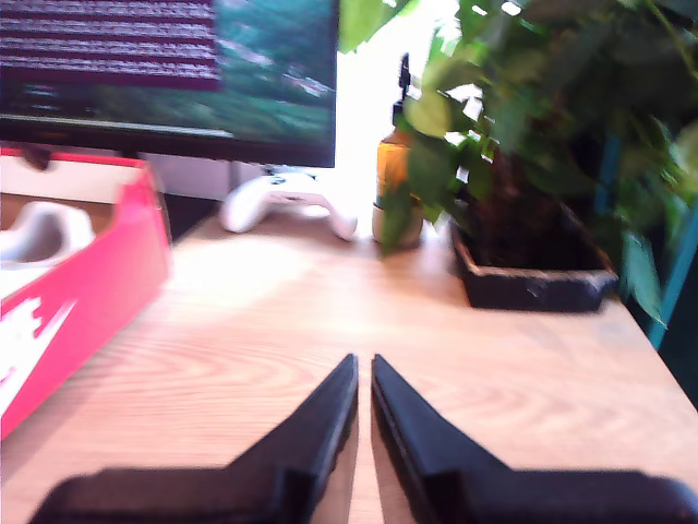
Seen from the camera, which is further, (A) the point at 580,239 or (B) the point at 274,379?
(A) the point at 580,239

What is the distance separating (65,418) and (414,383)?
229 millimetres

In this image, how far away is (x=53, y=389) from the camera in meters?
0.33

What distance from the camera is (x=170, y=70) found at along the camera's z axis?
418 millimetres

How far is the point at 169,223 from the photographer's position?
56.9 cm

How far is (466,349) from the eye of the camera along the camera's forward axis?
38.5cm

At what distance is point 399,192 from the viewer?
0.49 m

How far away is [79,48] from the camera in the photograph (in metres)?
0.43

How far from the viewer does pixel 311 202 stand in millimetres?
563

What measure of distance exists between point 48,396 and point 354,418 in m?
0.30

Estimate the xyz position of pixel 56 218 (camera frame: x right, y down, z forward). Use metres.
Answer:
(-0.216, -0.031, 0.361)

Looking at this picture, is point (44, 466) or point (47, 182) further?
point (47, 182)

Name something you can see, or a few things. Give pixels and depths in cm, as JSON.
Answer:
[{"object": "bare wooden desk", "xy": [328, 318], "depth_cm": 41.9}, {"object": "white shoe", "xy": [44, 235], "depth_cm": 36.9}]

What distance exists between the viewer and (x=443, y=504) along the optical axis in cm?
6.3

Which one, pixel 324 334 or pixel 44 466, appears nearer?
pixel 44 466

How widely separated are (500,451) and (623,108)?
25.5 centimetres

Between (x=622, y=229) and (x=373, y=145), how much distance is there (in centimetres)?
24.8

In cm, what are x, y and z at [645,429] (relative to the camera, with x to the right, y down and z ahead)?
(18.4, 10.7, 31.7)
